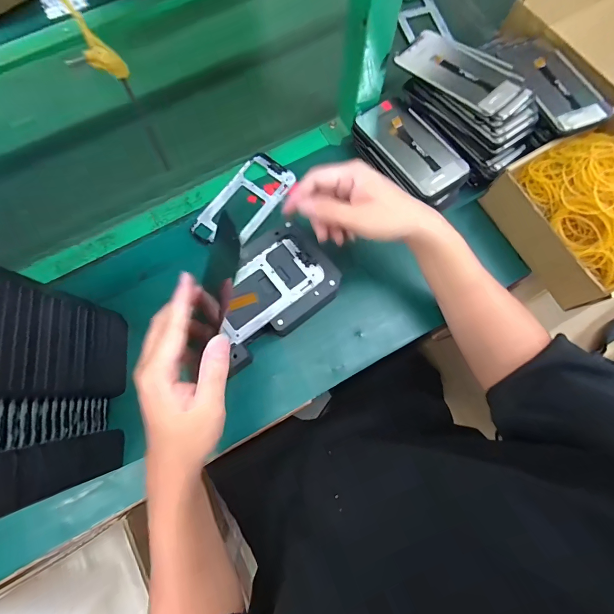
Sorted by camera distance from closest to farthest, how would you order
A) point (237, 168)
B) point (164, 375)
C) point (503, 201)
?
point (164, 375) < point (503, 201) < point (237, 168)

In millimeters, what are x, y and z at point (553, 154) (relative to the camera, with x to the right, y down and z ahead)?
(304, -188, 409)

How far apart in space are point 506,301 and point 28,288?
46.1 centimetres

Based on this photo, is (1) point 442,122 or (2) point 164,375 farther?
(1) point 442,122

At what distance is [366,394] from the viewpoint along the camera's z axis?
1.707 ft

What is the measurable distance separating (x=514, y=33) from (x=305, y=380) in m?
0.58

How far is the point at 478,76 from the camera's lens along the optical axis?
42.0 cm

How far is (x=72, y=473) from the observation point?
30.8cm

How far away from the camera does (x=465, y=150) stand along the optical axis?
0.45 meters

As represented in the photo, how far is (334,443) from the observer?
47.4 cm

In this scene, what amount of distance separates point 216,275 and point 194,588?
33.1 cm

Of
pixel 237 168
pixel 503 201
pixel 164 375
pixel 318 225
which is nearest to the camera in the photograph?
pixel 164 375

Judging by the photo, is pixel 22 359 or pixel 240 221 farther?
pixel 240 221

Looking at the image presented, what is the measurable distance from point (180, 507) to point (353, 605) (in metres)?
0.15

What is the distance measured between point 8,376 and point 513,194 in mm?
549

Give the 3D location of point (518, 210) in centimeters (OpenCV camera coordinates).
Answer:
(26.8, -12.3, 42.0)

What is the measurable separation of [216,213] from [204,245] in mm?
51

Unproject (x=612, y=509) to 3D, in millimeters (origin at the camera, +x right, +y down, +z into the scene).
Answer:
(189, 125, 204)

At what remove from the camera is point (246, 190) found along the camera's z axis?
0.48 metres

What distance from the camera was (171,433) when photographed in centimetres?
26.4

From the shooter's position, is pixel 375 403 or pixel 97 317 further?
pixel 375 403

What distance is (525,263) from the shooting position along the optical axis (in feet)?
1.49

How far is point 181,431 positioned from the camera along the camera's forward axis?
26.3 cm
